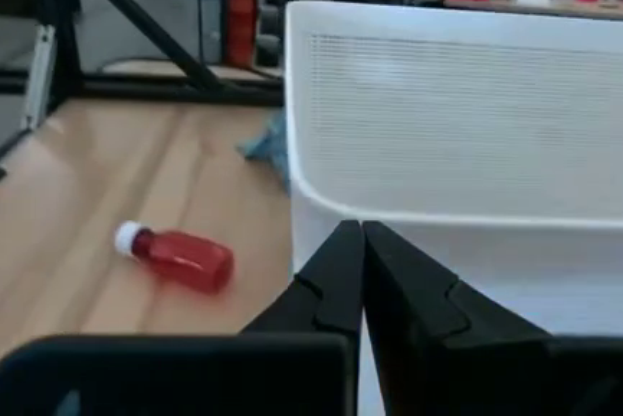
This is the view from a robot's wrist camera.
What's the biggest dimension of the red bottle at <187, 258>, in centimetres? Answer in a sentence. The true length of the red bottle at <187, 258>, not its pixel size, is 10.8 cm.
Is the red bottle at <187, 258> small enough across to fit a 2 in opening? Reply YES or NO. YES
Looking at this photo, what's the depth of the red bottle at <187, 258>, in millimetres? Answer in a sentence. The red bottle at <187, 258> is at a depth of 383 mm.
